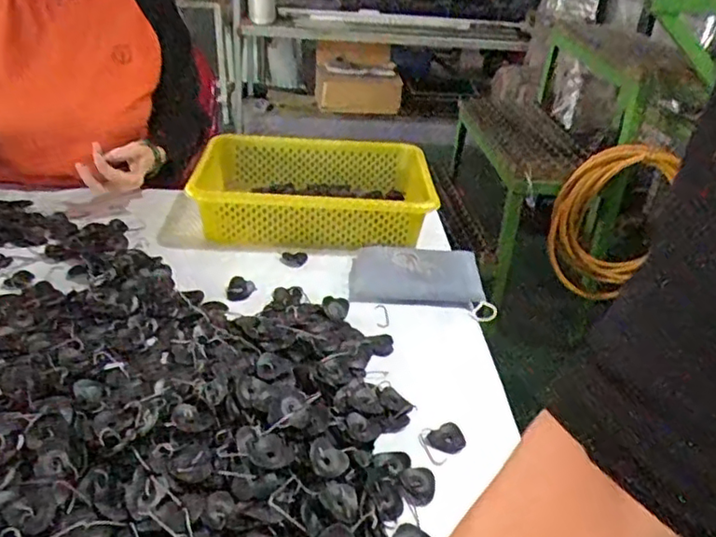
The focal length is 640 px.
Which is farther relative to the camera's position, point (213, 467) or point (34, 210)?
point (34, 210)

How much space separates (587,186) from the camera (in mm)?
1542

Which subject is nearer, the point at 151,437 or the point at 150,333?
the point at 151,437

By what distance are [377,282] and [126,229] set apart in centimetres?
37.8

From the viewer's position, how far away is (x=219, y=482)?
51.9 centimetres

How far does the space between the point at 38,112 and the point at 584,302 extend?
50.55 inches

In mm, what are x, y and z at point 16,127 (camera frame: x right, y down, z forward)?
(-500, -207, 931)

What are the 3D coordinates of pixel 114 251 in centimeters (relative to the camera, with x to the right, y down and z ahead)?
(-33.1, -2.3, 86.3)

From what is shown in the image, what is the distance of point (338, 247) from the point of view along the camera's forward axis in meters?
0.940

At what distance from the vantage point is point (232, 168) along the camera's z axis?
1.089 metres

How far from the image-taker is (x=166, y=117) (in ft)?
4.150

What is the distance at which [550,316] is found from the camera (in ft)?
5.218

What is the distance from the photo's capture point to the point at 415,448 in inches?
23.98

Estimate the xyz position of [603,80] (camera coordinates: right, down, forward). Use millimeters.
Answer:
(954, -730, 2472)

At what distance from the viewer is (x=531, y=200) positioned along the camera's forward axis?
65.35 inches

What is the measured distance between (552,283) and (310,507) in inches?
48.18

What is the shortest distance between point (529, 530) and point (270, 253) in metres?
0.694

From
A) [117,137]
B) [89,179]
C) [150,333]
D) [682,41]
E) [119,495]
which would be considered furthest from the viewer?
[682,41]

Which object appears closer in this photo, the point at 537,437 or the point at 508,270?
the point at 537,437

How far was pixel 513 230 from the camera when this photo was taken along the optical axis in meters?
1.667

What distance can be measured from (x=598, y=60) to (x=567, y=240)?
1280mm

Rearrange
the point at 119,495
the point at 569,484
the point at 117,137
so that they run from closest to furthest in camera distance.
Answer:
the point at 569,484, the point at 119,495, the point at 117,137

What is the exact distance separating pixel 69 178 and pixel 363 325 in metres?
0.581
